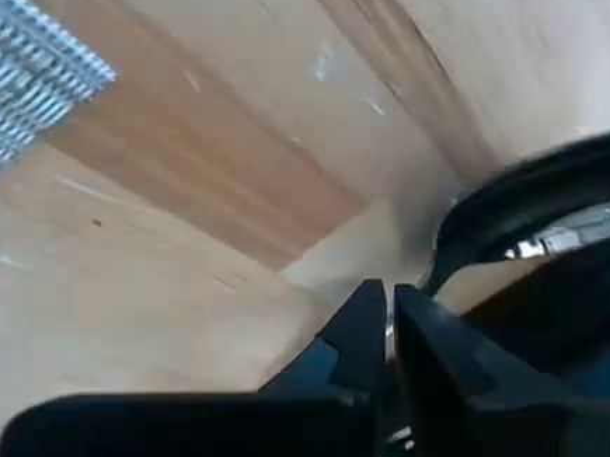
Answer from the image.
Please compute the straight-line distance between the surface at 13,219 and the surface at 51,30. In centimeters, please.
3.8 centimetres
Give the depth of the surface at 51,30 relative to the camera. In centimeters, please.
6.3 centimetres
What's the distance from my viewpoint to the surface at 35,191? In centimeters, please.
8.3 centimetres
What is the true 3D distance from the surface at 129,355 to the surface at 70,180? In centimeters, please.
6.1 centimetres
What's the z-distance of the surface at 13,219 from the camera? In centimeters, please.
8.6 centimetres
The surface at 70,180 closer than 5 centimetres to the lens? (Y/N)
N
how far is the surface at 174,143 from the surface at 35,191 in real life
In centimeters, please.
2.5 centimetres
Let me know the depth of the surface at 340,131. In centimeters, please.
8.9 centimetres
